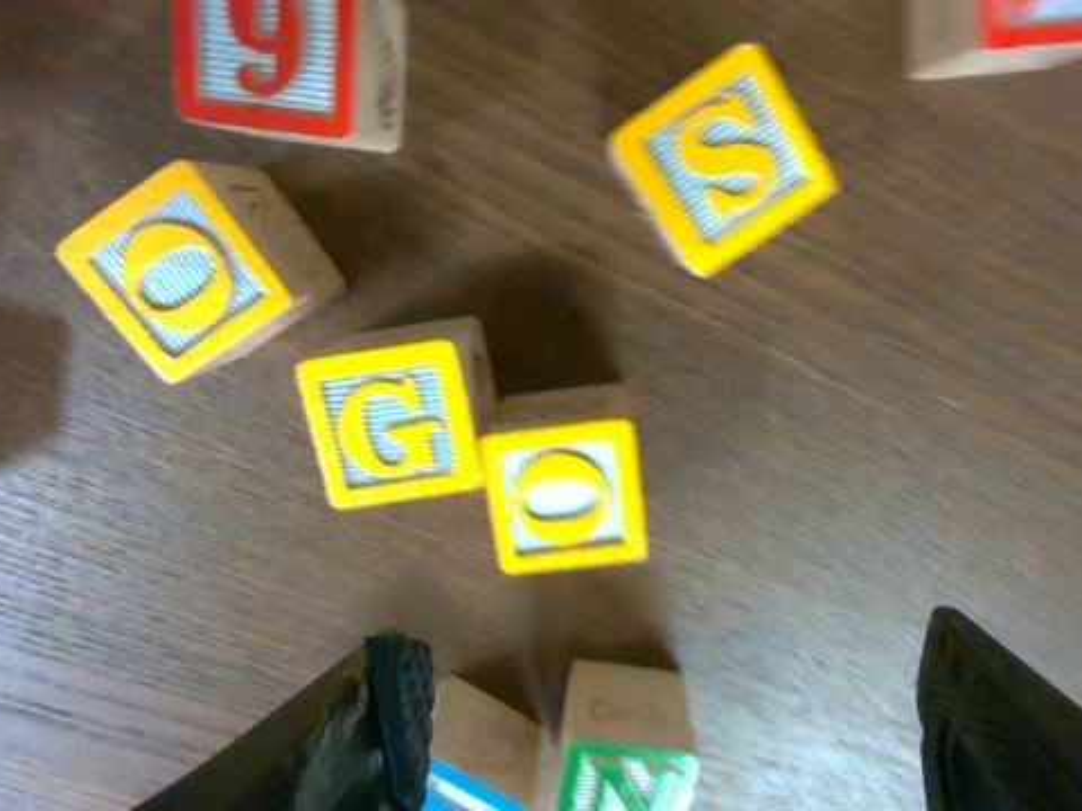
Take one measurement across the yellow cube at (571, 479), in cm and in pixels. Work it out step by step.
Real span ≈ 3.0 cm
Endpoints: (488, 490), (638, 471)
Span in the image = √((638 − 488)² + (490 − 471)²) = 151 px
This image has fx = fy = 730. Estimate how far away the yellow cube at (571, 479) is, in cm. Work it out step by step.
Depth = focal length × real span / span in the image = 730 × 3.0 / 151 = 14.5 cm
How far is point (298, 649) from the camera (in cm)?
18.6
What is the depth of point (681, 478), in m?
0.180
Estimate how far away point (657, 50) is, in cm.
15.5
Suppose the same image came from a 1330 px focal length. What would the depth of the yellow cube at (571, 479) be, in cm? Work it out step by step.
Depth = focal length × real span / span in the image = 1330 × 3.0 / 151 = 26.4 cm
